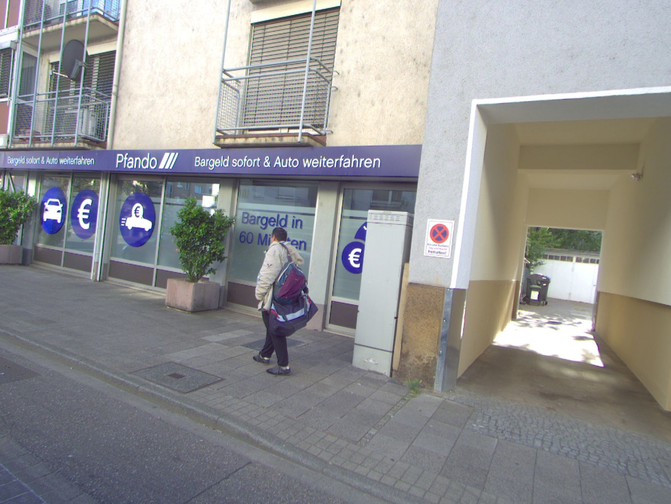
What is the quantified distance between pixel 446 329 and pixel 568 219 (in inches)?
422

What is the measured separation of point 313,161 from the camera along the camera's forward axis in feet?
21.5

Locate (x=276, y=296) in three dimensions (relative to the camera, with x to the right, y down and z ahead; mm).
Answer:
(-618, 454, 4357)

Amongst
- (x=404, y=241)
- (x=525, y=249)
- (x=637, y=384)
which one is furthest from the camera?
(x=525, y=249)

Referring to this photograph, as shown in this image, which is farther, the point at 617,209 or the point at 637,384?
the point at 617,209

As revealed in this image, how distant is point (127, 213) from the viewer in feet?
30.9

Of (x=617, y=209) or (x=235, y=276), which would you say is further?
(x=617, y=209)

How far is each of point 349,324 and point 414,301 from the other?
2.21m

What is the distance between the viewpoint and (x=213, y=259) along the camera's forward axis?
7.56m

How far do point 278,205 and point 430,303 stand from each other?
5.44 m

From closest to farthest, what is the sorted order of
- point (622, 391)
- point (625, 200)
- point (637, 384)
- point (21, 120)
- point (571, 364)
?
point (622, 391) < point (637, 384) < point (571, 364) < point (625, 200) < point (21, 120)

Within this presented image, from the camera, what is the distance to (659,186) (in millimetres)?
6423

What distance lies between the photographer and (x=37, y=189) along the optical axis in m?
11.1

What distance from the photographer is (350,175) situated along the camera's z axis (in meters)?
6.23

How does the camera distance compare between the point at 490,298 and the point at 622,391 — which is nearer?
the point at 622,391

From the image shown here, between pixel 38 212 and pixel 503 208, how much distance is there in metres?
11.6

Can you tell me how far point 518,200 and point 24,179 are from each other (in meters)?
13.2

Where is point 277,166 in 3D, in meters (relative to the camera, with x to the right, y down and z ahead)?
(-0.97, -1.35, 6.90)

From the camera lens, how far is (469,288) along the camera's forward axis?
4930 millimetres

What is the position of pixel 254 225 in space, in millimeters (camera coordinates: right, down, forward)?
(-1522, -481, 7778)

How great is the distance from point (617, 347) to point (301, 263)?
25.6 feet

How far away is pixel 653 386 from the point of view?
18.6 ft

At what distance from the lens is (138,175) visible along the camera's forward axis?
911 centimetres
